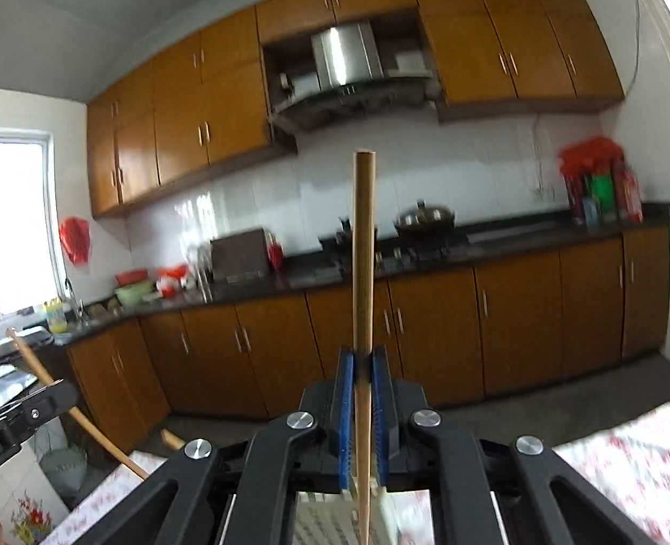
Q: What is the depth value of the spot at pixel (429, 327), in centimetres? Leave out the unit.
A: 137.7
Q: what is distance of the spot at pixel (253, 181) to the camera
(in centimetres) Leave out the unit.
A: 203.7
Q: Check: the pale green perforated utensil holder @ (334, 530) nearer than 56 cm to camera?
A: yes
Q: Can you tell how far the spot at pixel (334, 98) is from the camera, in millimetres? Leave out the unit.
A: 1416
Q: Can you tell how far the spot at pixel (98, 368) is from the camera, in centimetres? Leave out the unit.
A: 138.0
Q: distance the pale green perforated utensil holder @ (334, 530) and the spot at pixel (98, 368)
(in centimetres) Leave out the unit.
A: 170.4
